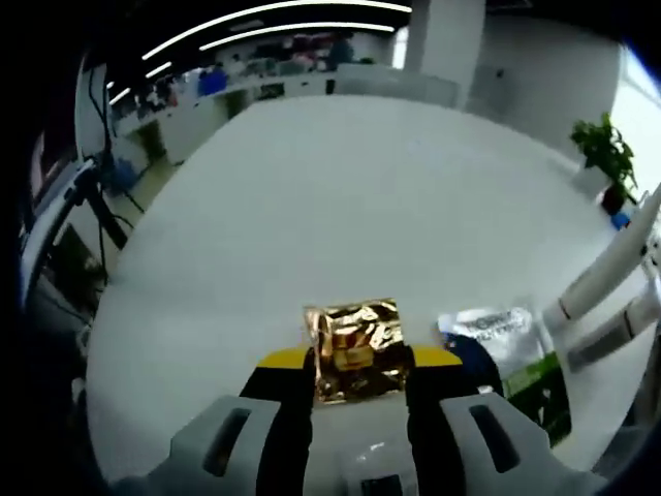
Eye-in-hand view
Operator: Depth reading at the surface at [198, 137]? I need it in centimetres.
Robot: It's about 159.2 centimetres away.
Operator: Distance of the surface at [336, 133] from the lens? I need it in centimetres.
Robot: Looks like 38.0 centimetres.
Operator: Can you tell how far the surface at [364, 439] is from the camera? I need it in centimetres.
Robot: The depth is 9.7 centimetres.
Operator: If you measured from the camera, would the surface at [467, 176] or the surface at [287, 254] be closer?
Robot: The surface at [287, 254], I think.
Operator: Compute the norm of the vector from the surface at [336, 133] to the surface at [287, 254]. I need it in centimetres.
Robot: They're about 30.5 centimetres apart.
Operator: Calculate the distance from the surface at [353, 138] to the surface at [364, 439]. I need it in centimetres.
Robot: Roughly 41.9 centimetres in a straight line.
